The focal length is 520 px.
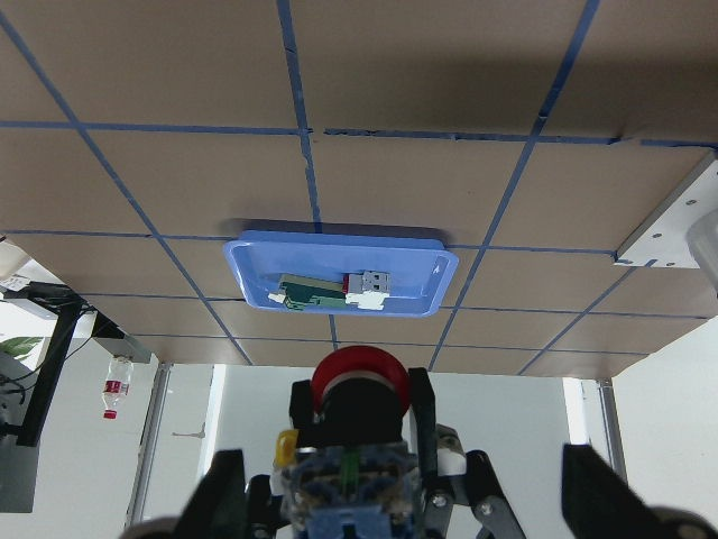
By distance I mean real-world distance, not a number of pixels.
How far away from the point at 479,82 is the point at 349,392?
379mm

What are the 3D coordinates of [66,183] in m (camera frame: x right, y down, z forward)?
(-0.365, -0.107, 0.646)

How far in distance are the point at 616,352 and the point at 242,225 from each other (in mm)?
899

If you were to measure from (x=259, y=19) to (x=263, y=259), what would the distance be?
1.456 feet

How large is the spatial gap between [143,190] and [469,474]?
0.58m

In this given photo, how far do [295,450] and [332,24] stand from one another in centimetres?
36.6

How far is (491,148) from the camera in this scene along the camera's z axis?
555 mm

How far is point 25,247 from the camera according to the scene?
808mm

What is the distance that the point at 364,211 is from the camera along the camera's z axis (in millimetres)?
680

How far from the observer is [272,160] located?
1.930 feet

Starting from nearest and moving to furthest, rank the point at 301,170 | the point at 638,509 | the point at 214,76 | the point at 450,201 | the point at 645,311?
the point at 638,509, the point at 214,76, the point at 301,170, the point at 450,201, the point at 645,311

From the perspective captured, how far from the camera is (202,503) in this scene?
4.58 inches

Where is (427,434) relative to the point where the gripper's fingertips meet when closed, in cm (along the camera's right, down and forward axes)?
(1.3, 0.3, 3.4)

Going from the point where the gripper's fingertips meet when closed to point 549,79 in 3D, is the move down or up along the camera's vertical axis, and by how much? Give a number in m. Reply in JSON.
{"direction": "up", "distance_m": 0.228}

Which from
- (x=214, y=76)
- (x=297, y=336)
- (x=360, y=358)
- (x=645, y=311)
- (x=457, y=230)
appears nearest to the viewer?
(x=360, y=358)

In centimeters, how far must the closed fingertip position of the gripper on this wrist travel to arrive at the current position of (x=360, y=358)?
4.3

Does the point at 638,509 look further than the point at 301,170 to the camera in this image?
No

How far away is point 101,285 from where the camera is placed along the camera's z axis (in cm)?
93.7

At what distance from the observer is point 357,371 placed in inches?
7.42

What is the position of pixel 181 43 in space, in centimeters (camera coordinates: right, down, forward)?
(-15.4, -19.4, 44.6)

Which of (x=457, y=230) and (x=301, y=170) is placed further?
(x=457, y=230)

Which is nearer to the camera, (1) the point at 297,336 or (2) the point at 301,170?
(2) the point at 301,170

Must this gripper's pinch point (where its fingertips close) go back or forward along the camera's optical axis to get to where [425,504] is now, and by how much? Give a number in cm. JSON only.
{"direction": "forward", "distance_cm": 3.9}

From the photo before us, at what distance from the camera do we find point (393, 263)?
810 mm

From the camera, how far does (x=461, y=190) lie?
626 millimetres

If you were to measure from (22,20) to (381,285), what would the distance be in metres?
0.56

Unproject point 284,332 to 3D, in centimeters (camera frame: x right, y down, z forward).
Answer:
(-16.7, 13.7, 113.4)
